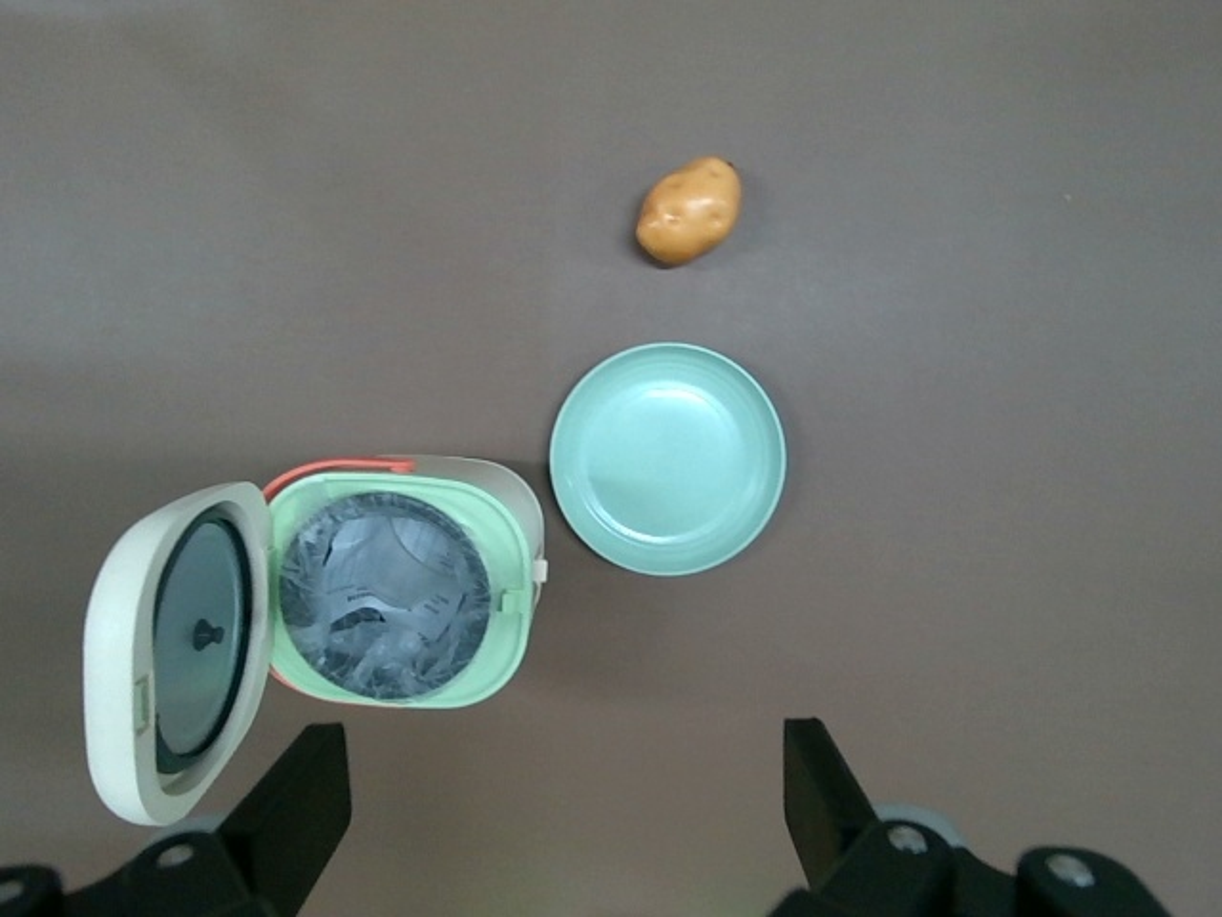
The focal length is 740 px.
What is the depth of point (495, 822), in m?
0.696
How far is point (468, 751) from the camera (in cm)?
68.7
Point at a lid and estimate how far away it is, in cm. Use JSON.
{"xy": [176, 652], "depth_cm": 35.7}
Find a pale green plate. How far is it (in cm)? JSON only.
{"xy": [667, 457], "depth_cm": 64.5}
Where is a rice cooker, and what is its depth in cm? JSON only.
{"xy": [400, 597], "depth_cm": 47.4}
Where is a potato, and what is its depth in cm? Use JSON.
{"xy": [688, 211], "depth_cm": 57.2}
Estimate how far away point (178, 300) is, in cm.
63.7
